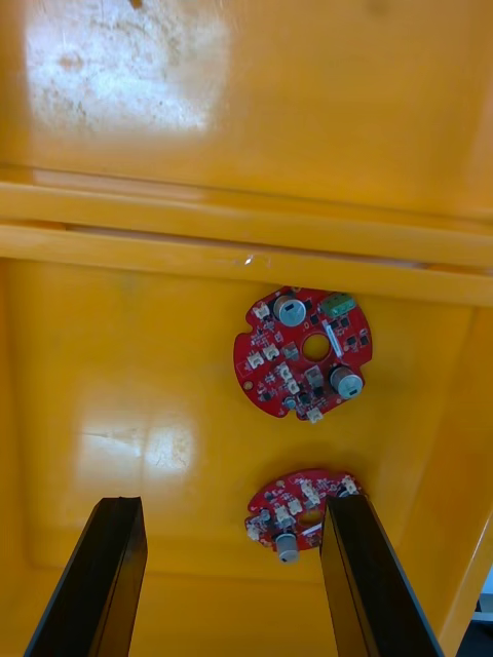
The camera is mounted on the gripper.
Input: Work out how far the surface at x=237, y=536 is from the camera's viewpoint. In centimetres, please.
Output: 32.1 cm
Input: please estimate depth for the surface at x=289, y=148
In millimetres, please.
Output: 227 mm
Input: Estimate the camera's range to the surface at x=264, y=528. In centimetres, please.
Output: 30.4 cm
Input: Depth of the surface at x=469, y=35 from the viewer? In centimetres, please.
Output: 21.0 cm
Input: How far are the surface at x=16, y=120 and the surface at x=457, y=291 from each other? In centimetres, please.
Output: 24.6 cm
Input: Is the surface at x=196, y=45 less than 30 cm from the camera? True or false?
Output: true
